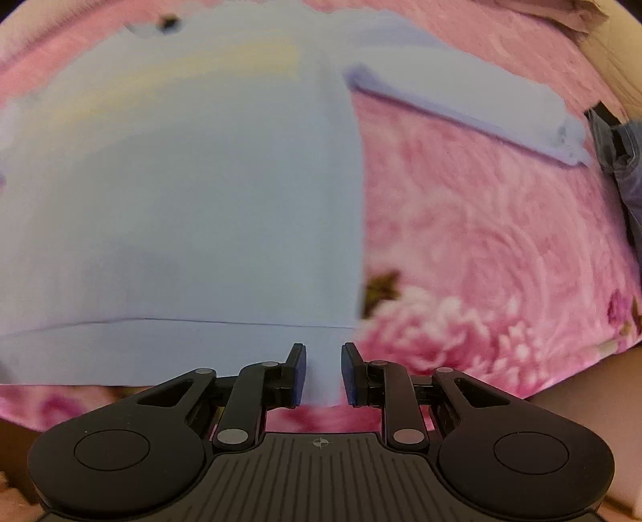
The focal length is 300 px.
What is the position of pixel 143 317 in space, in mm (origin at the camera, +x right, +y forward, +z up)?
(-128, 199, -27)

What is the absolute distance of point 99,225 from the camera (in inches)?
8.04

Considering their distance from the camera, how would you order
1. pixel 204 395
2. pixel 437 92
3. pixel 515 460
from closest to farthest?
pixel 515 460 < pixel 204 395 < pixel 437 92

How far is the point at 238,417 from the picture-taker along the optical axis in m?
0.063

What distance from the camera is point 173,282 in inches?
8.01

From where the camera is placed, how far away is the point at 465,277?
0.226 m

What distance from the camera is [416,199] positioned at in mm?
235

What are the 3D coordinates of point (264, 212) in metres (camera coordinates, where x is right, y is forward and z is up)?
(-0.037, 0.218, 0.050)

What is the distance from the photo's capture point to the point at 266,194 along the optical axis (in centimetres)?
22.1

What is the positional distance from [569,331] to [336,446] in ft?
0.996

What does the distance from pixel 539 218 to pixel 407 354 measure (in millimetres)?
212

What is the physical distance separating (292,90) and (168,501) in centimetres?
30.2

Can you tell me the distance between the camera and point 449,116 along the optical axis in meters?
0.259

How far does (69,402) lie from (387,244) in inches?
12.30

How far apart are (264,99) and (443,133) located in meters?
0.175

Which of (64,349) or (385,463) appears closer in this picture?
(385,463)

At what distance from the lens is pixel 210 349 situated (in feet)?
0.649

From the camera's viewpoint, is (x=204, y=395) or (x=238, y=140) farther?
(x=238, y=140)

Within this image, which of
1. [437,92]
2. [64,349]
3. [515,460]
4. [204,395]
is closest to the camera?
[515,460]

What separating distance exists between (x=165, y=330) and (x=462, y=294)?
0.231m

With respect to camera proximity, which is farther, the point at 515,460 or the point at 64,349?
the point at 64,349

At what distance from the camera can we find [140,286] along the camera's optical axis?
20.1 cm

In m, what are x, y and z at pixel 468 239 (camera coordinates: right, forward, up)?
(0.132, 0.233, 0.035)
